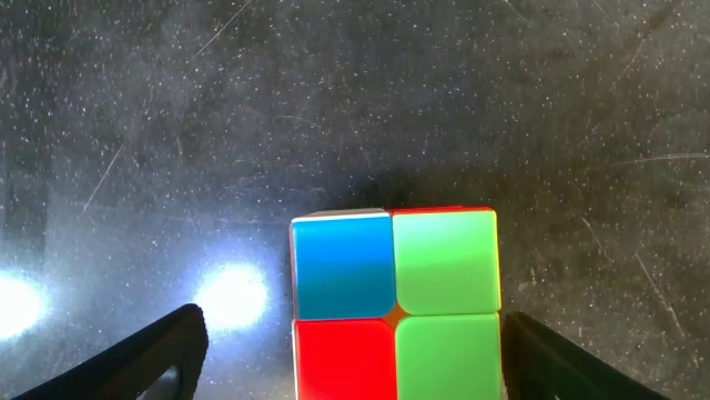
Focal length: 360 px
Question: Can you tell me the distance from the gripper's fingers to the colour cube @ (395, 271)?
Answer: 2.2 cm

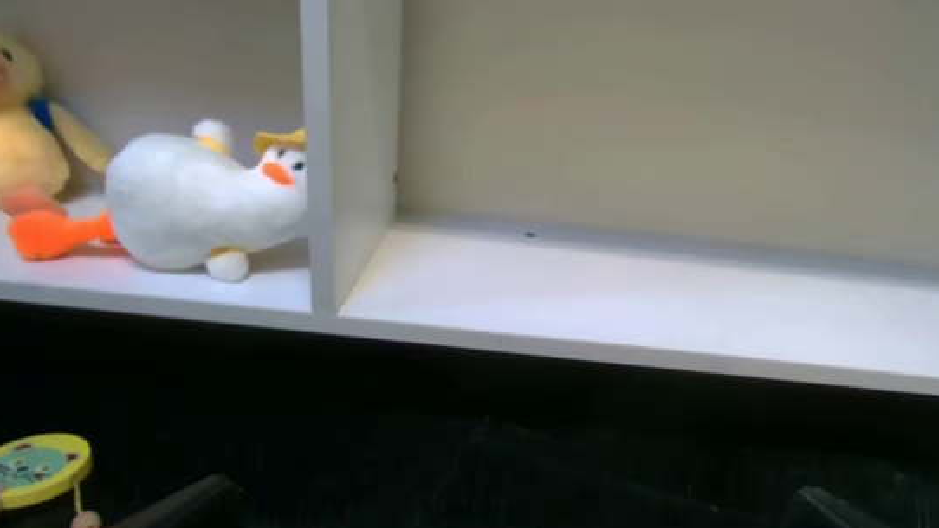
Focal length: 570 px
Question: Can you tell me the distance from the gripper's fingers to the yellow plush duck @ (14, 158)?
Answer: 41.7 cm

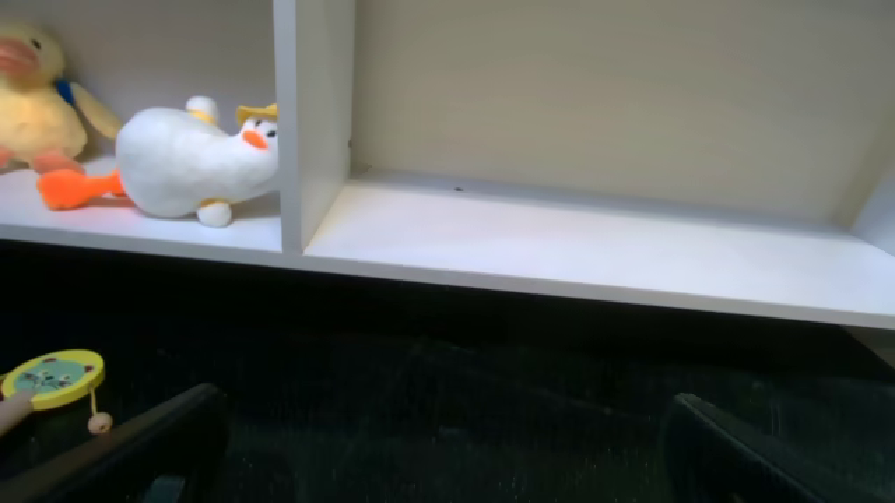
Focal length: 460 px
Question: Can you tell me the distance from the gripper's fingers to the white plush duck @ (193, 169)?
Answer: 27.8 cm

